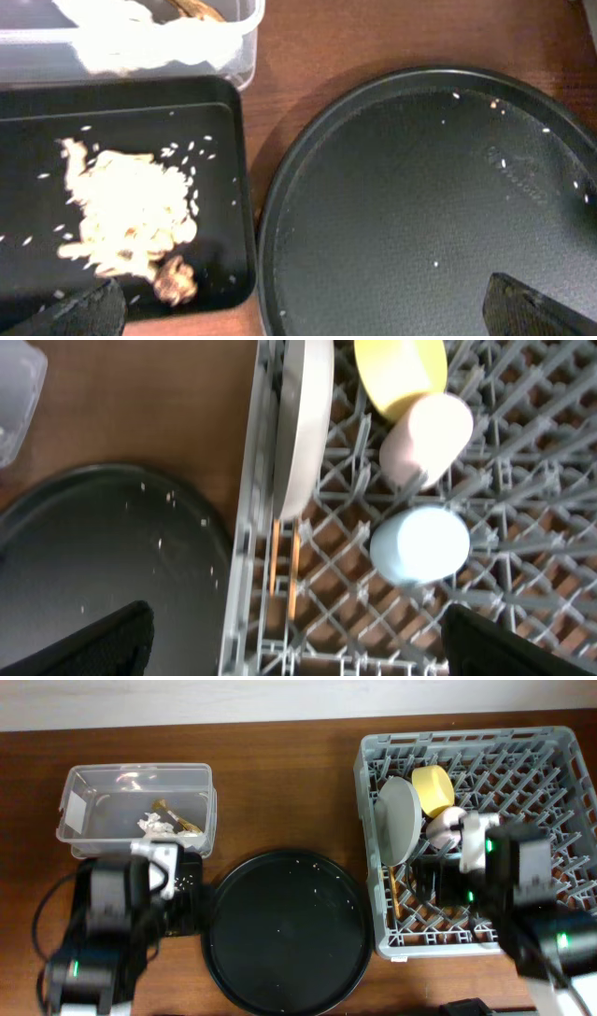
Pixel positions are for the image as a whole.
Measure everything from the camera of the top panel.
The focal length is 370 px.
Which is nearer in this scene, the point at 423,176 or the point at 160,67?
the point at 160,67

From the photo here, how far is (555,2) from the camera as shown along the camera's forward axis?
0.396 metres

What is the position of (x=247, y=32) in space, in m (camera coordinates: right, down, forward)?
(-0.034, -0.092, 0.251)

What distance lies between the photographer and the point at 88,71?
0.317 m

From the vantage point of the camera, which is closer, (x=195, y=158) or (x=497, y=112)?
(x=195, y=158)

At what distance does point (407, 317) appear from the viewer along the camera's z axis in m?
0.324

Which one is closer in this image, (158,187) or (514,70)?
(158,187)

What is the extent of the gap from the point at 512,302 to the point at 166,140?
1.000 ft

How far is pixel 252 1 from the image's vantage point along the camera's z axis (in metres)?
0.255

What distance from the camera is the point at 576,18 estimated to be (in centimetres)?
39.5

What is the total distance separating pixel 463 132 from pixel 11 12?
0.438 metres

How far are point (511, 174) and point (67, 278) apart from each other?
407 millimetres

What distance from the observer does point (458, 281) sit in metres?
0.333

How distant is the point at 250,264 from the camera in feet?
1.029

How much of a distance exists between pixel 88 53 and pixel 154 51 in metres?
0.048

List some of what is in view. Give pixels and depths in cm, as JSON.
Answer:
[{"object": "crumpled white tissue", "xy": [137, 36], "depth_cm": 24.8}, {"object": "beige food scraps", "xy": [125, 209], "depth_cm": 30.8}]

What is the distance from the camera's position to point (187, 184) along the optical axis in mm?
326

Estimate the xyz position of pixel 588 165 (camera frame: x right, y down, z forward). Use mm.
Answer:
(290, -3, 360)
